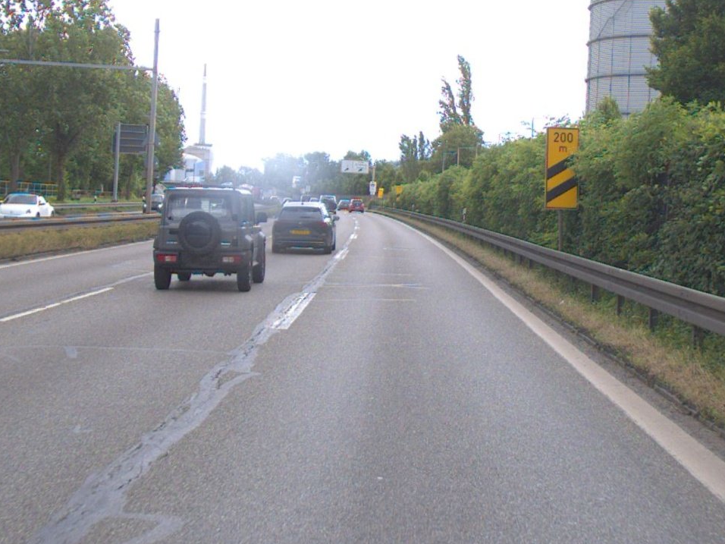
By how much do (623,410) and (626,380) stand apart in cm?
166

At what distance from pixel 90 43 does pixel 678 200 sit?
69533mm

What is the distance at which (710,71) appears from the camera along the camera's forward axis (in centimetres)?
2897

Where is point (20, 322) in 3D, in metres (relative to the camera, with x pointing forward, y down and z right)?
(15.32, 0.58, -4.18)

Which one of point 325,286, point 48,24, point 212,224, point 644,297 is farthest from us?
point 48,24

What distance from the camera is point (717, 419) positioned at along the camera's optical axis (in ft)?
28.7

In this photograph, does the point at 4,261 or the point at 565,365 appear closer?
the point at 565,365

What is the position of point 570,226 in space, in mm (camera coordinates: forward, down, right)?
(23686, -847, 4063)

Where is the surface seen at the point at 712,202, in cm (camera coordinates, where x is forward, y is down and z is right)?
(1359, -74, 395)

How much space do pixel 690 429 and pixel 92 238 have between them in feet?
93.6

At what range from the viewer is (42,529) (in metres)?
5.92

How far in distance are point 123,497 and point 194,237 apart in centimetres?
1338

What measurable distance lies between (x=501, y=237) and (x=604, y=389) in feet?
74.0

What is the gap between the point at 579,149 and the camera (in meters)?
23.2

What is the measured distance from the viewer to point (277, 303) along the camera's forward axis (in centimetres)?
1877

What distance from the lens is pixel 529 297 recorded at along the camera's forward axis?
20521mm

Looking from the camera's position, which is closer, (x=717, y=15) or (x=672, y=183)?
(x=672, y=183)

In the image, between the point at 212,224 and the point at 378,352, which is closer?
the point at 378,352

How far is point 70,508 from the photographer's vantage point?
6.38 m

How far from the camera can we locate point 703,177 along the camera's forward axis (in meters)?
14.5

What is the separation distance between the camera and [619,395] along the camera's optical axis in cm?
1019

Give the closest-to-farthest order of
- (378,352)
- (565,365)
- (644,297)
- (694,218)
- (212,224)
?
(565,365), (378,352), (644,297), (694,218), (212,224)

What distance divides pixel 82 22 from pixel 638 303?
7042 centimetres
